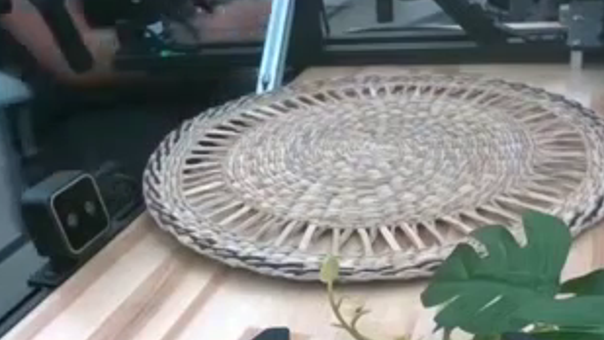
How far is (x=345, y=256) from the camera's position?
38.5 centimetres

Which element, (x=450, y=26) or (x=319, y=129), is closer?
(x=319, y=129)

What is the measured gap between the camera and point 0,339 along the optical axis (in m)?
0.375

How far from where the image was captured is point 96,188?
45.8 cm

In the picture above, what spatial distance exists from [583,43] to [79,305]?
0.559 meters

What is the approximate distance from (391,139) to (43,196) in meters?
0.276

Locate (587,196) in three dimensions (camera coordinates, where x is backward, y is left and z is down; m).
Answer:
(-0.414, -0.191, 0.018)

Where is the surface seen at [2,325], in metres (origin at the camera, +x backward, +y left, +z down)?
(-0.387, 0.183, 0.095)

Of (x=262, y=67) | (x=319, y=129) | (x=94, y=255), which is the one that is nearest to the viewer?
(x=94, y=255)

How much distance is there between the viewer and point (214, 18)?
99.3 centimetres

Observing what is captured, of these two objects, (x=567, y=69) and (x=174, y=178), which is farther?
(x=567, y=69)

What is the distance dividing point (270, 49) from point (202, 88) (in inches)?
7.37

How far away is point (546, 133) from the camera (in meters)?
0.511

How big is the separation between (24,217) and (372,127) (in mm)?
294

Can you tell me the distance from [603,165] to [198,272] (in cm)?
29.5

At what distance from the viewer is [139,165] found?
0.574m

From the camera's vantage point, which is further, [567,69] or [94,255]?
[567,69]

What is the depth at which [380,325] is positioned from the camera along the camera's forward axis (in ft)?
1.096

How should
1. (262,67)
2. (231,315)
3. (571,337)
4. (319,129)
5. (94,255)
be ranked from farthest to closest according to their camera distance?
(262,67)
(319,129)
(94,255)
(231,315)
(571,337)

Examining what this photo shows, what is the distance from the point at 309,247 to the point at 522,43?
439 mm

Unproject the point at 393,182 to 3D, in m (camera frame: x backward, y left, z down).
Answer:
(-0.469, -0.068, 0.010)

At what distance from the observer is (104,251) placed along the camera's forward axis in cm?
45.0

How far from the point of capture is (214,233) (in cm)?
43.2
